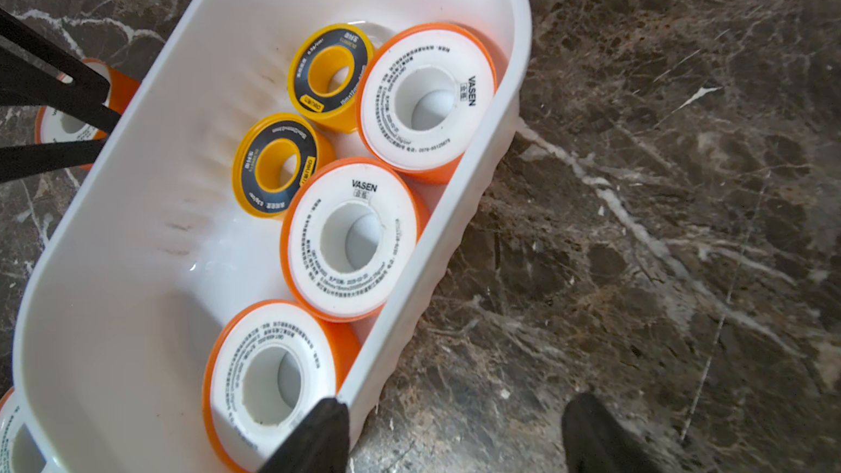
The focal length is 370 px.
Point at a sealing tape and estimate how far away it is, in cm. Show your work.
Location: (430, 81)
Endpoints: (388, 164), (459, 27)
Apparent size = sqrt((459 - 388)^2 + (164 - 27)^2) = 154 px
Physical size ≈ 7.1 cm
Depth = focal length * physical size / apparent size = 370 * 7.1 / 154 = 17.1 cm
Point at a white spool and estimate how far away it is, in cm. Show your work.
Location: (280, 358)
Endpoints: (207, 430), (321, 322)
Apparent size = sqrt((321 - 207)^2 + (430 - 322)^2) = 157 px
Physical size ≈ 7.2 cm
Depth = focal length * physical size / apparent size = 370 * 7.2 / 157 = 17.0 cm
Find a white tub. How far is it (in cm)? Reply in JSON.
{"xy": [157, 260], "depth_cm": 20.4}
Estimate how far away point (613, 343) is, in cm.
15.7
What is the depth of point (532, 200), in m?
0.179
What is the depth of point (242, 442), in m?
0.164
